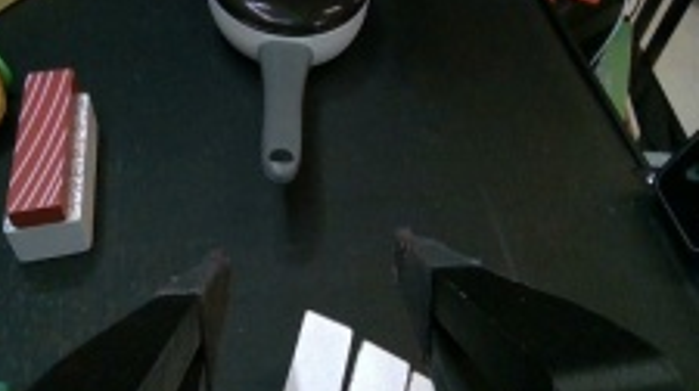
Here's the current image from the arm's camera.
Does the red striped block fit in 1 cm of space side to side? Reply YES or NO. NO
